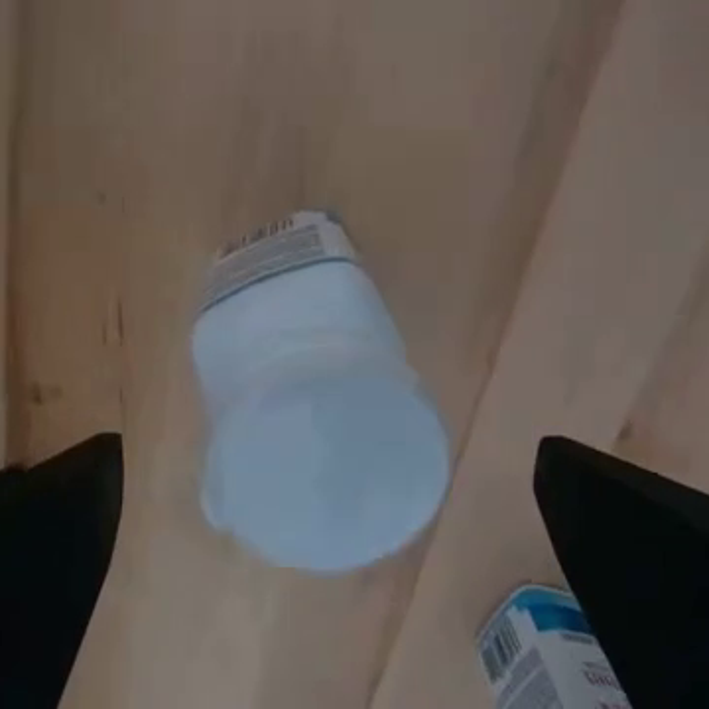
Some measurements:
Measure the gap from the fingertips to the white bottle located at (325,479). Looks like 14 mm.
